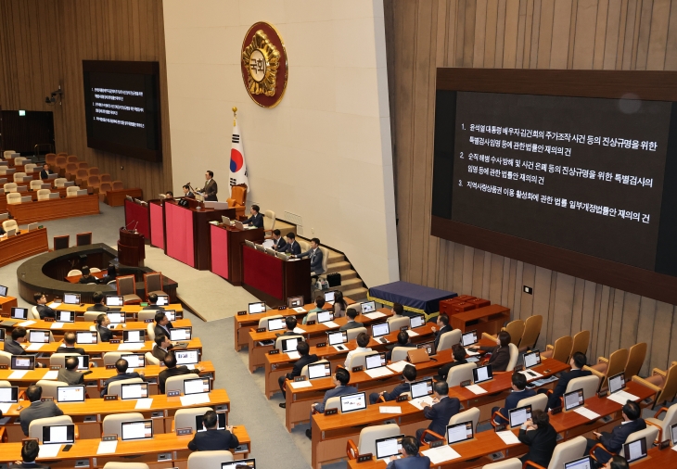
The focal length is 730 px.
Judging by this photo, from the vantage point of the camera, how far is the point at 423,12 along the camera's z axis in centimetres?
1385

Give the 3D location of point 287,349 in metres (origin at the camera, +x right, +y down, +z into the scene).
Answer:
(-0.78, 1.77, 11.21)

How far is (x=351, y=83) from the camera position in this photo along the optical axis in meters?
15.0

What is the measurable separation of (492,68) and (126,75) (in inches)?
549

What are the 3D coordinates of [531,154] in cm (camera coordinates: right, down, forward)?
(313, -130, 1180)

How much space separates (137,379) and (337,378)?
2.63 meters

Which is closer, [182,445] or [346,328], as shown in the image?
[182,445]

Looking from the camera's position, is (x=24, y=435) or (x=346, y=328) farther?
(x=346, y=328)

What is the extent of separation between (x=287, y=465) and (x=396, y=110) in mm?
7987

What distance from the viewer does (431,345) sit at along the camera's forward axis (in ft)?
38.3

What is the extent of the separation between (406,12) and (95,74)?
45.5 feet

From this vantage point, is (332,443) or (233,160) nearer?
(332,443)

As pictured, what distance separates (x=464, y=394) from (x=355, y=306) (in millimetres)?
3807

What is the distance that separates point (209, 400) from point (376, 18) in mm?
8169

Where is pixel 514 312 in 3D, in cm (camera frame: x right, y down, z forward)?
(313, 140, 1302)

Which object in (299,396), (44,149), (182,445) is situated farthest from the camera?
(44,149)

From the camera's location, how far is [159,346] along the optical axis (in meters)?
10.6

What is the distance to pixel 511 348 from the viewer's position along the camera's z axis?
10.5m

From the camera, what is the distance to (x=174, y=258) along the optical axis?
59.0ft

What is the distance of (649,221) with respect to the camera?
1016cm

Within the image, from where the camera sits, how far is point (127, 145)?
23.5 m

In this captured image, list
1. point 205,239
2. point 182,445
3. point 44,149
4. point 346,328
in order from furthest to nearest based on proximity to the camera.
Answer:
point 44,149
point 205,239
point 346,328
point 182,445

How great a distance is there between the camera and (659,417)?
1001cm
